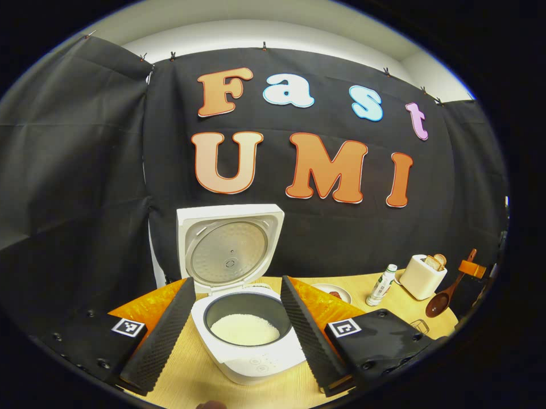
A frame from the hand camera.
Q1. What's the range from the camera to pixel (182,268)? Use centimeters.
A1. 32.0

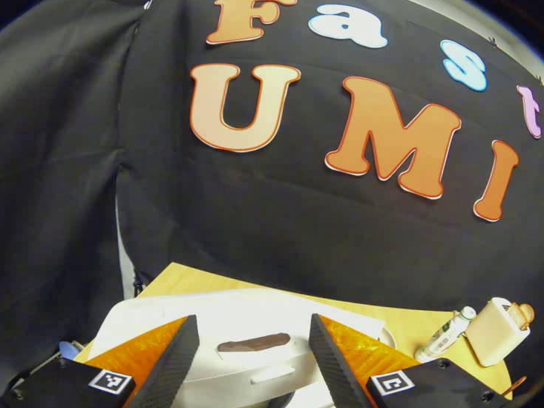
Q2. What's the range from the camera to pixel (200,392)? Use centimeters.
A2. 9.2

